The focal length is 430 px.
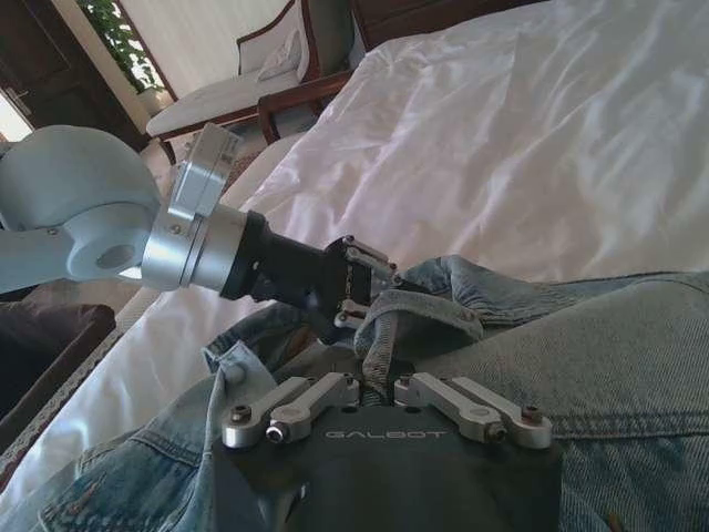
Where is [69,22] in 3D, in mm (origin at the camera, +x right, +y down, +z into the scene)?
(-2661, -2327, 4073)

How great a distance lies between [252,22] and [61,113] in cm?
196.5

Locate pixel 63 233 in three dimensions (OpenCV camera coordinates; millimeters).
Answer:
(-179, -22, 268)

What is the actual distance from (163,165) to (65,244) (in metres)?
3.910

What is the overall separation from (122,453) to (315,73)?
2800 millimetres

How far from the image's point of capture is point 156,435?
0.364 m

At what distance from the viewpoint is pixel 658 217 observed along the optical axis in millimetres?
428

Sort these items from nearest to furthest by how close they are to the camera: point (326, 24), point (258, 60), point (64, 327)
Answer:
point (64, 327) < point (326, 24) < point (258, 60)

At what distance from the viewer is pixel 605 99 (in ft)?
2.079

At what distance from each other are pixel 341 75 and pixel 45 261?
1386mm

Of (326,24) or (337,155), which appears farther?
(326,24)

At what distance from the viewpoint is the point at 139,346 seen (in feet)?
1.755

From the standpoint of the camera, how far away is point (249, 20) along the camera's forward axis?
3.398 m

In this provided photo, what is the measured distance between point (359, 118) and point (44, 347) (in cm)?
75.5

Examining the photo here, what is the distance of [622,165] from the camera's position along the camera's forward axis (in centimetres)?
50.4

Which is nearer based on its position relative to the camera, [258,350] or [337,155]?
[258,350]

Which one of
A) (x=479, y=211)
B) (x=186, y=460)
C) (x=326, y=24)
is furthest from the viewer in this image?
(x=326, y=24)

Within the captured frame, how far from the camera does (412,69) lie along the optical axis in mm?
1124

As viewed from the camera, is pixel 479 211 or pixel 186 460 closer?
pixel 186 460

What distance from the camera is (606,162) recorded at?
52.1 cm

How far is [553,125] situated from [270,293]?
1.733ft

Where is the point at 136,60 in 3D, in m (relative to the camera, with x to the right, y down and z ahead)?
(-2.450, -2.389, 4.939)

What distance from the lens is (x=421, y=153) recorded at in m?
0.698
